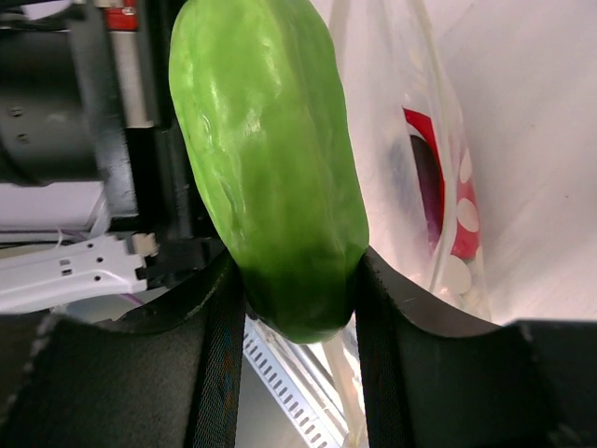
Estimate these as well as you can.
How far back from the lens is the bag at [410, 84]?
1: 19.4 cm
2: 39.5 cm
2

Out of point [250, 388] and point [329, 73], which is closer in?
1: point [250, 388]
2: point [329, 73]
2

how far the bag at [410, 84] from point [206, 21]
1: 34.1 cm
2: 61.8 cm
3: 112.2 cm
1

